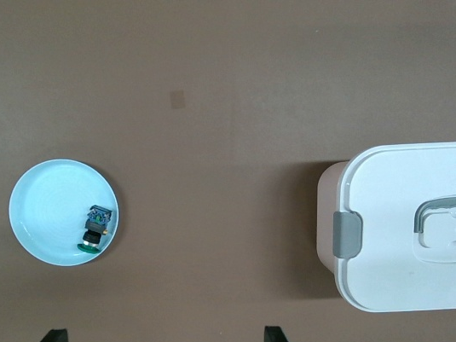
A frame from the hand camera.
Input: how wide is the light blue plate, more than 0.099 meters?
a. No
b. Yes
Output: b
